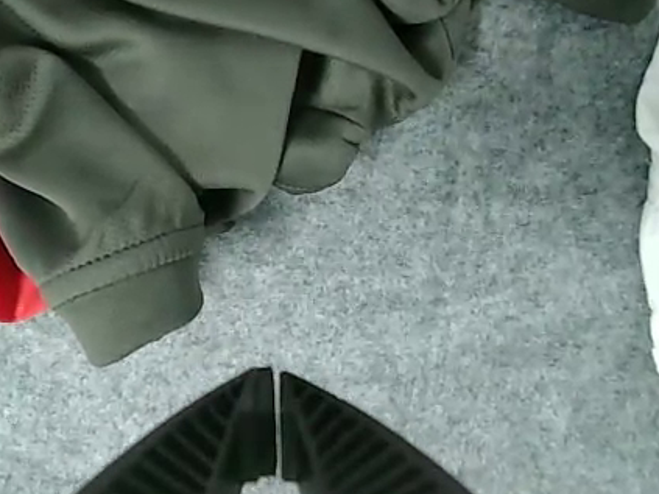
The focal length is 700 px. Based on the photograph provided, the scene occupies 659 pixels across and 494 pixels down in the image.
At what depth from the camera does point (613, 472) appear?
0.243m

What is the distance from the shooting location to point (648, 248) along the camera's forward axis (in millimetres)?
230

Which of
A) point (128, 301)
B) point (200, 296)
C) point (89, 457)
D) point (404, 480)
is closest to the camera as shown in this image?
point (404, 480)

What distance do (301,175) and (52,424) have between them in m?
0.145

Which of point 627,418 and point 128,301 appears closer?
point 128,301

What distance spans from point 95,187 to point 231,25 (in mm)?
54

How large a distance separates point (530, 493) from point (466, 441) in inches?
1.11

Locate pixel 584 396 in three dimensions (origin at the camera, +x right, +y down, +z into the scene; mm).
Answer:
(87, 51, 241)

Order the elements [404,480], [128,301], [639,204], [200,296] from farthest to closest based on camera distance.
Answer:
[639,204] → [200,296] → [128,301] → [404,480]

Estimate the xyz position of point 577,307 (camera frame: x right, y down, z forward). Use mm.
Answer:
(83, 20, 238)

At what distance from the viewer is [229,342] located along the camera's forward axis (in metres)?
0.253

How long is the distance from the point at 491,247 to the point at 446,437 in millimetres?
69

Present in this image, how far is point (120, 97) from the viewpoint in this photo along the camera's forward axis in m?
0.186

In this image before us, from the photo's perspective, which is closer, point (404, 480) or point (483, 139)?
point (404, 480)

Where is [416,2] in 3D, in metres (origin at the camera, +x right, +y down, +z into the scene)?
(0.024, -0.068, 0.198)

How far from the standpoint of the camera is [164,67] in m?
0.184

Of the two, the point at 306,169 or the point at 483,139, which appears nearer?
the point at 306,169

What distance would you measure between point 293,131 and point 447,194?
63 mm

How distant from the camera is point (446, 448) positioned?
0.248 metres

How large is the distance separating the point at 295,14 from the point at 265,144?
35 millimetres

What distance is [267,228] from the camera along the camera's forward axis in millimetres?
246

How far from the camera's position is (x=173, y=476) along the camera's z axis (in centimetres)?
9.7

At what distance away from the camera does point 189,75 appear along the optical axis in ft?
0.607
